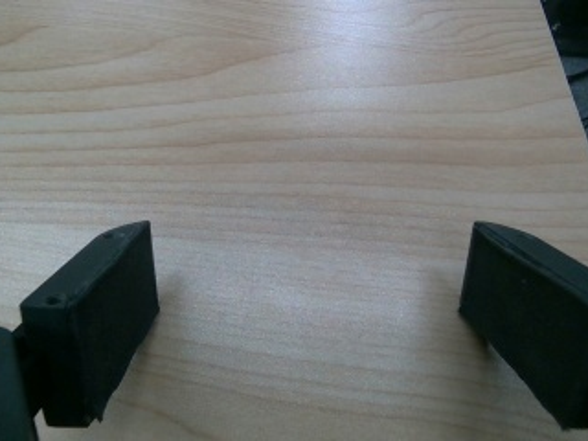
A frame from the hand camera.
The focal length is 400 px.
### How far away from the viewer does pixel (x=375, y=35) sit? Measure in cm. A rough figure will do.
~16 cm.

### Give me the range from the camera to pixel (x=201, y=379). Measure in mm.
~94 mm.

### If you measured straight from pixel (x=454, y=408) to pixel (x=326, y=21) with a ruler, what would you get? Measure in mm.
~143 mm.

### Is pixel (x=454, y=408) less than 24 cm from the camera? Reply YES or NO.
YES.

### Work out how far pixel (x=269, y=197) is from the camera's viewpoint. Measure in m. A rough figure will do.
~0.12 m.

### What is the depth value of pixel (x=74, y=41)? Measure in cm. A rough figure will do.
~15 cm.

